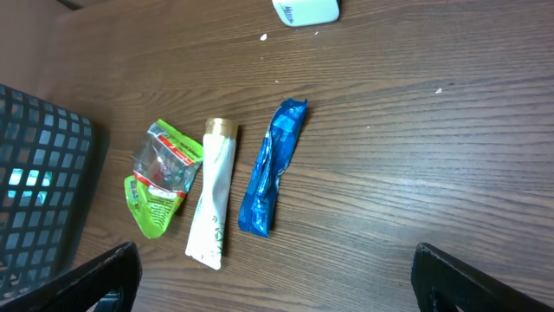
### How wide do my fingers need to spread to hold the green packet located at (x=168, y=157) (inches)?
4.0

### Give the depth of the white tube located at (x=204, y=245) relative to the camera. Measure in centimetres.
40.0

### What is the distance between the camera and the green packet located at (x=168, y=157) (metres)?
0.459

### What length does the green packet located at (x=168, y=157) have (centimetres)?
15.6

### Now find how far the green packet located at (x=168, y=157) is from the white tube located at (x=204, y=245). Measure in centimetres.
15.7

